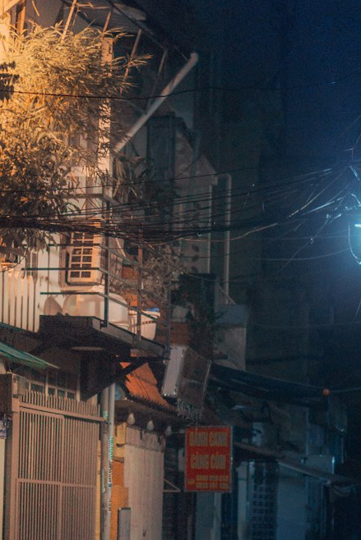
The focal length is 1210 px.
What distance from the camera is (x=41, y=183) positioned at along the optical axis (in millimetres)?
13101

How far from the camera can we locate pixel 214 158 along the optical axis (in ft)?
95.1

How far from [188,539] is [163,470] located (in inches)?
82.3

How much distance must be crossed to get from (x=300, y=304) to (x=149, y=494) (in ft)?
71.5

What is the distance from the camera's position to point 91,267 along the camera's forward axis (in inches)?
631

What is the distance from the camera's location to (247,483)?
3681cm

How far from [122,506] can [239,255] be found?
65.5 ft

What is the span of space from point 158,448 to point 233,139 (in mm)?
18138

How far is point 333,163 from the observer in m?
13.6

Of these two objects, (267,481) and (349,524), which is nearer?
(267,481)

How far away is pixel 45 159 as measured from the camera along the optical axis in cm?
1315

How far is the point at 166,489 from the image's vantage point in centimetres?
2223

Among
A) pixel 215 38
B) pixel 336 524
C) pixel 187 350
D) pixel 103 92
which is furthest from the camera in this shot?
pixel 336 524

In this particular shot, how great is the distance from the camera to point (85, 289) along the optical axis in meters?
16.3

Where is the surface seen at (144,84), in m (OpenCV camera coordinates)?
(-0.63, -3.16, 21.12)

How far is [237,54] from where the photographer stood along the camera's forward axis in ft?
117

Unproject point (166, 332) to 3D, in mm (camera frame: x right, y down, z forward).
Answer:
(-216, 974, 18782)

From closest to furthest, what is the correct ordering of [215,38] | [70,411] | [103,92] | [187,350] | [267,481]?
[103,92] < [70,411] < [187,350] < [215,38] < [267,481]

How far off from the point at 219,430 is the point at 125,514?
116 inches

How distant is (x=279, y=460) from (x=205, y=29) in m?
11.1

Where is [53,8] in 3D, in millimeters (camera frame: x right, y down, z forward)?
(-1832, -3735, 17661)

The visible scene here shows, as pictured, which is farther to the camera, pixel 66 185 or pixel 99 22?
pixel 99 22

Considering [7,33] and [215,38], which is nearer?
[7,33]
